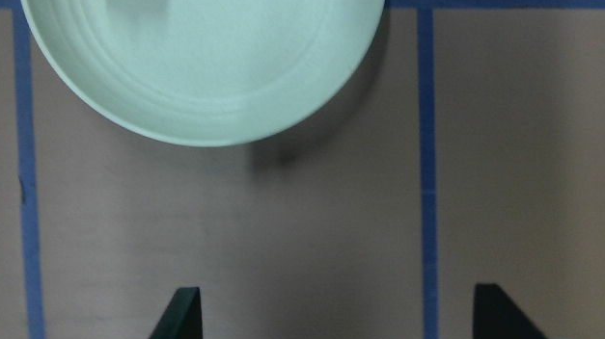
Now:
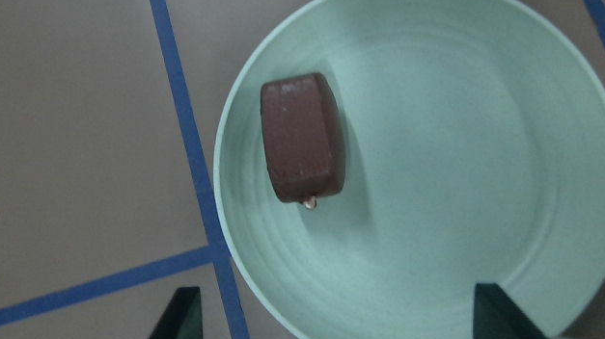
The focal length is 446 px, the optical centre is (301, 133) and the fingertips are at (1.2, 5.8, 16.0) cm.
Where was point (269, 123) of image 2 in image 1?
out of view
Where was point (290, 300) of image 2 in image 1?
[69, 54]
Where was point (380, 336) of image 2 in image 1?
[143, 105]
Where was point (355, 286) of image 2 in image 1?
[136, 63]
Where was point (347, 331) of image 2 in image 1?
[115, 93]
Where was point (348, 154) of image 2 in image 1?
out of view
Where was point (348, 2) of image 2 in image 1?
out of view
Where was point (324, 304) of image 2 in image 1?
[102, 68]
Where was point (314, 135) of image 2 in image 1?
out of view
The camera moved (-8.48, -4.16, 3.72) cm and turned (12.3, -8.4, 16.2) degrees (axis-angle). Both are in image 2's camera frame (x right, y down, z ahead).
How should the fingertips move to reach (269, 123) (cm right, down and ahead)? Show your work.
In image 1: out of view, so can't triangulate
Depth by eye ≈ 21.3 cm
Right of the camera = (x - centre x) * depth / focal length = (269 - 301) * 21.3 / 446 = -1.5 cm
Down from the camera = (y - centre y) * depth / focal length = (123 - 133) * 21.3 / 446 = -0.5 cm
From the fingertips = (right, down, depth) - fingertips = (-1.5, -0.5, 21.3) - (1.2, 5.8, 16.0) = (-2.7, -6.3, 5.3) cm
Would the fingertips close on that exact spot? no
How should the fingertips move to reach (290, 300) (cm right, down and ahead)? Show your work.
In image 1: (69, 54)
Lens distortion: small
Corrected for the turn = (69, 54) rotated by (-12.3, 8.4, -16.2) degrees = (147, 206)
Shift in x = 147 - 290 = -143 px
Pixels from centre = 147 - 301 = -154 px
Depth = (focal length * move right - pixels from centre * move ahead) / shift = (446 * (-8.48) - (-154) * 3.72) / (-143) = (-3782.08 - (-572.88)) / (-143) = -3209.2 / (-143) = 22.4 cm
Right of the camera = (x - centre x) * depth / focal length = (290 - 301) * 22.4 / 446 = -0.6 cm
Down from the camera = (y - centre y) * depth / focal length = (300 - 133) * 22.4 / 446 = 8.4 cm
From the fingertips = (right, down, depth) - fingertips = (-0.6, 8.4, 22.4) - (1.2, 5.8, 16.0) = (-1.8, 2.6, 6.4) cm
Would the fingertips close on that exact spot? no
